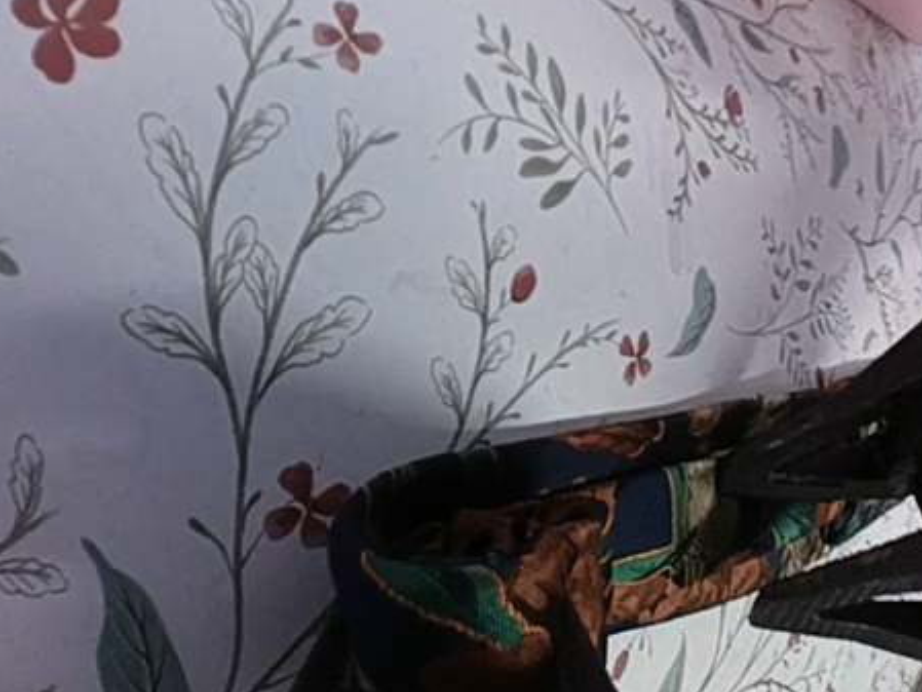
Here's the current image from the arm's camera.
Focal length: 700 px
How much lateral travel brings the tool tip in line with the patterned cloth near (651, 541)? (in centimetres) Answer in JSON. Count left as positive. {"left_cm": -4.3}
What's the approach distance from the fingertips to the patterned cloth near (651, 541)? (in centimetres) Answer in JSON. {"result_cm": 3.9}
